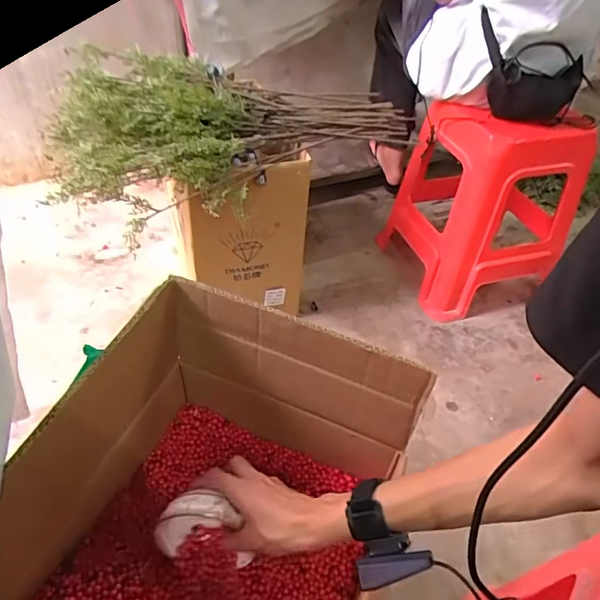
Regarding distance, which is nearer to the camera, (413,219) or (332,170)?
(413,219)

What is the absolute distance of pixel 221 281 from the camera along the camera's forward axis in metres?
1.174

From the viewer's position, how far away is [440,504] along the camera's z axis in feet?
1.433

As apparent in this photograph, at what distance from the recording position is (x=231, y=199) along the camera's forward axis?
953 millimetres

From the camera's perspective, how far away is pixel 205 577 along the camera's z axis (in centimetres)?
57.0

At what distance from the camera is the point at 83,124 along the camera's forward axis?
3.142 ft

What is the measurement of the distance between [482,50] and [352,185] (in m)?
0.779

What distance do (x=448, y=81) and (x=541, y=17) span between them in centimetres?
22.4

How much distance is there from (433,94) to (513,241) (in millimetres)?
682

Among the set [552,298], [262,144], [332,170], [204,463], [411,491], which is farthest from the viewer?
[332,170]

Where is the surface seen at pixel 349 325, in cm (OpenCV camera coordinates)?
(13.1, 6.7, 135.9)

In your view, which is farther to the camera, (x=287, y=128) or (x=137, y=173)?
(x=287, y=128)

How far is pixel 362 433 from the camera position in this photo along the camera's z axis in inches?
24.06

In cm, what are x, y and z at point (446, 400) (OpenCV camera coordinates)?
(33.6, 23.0, 117.8)

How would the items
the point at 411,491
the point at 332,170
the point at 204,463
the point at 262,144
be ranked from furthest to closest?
1. the point at 332,170
2. the point at 262,144
3. the point at 204,463
4. the point at 411,491

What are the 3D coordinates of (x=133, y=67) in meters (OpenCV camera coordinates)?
(-0.373, -0.520, 1.149)

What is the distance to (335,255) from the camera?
1.592 meters

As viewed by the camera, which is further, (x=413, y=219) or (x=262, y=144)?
(x=413, y=219)

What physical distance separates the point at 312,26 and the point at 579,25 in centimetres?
69.8

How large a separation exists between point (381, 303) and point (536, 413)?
474mm

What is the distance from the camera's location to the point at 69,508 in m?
0.553

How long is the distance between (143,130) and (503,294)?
40.85 inches

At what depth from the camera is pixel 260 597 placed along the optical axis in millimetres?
579
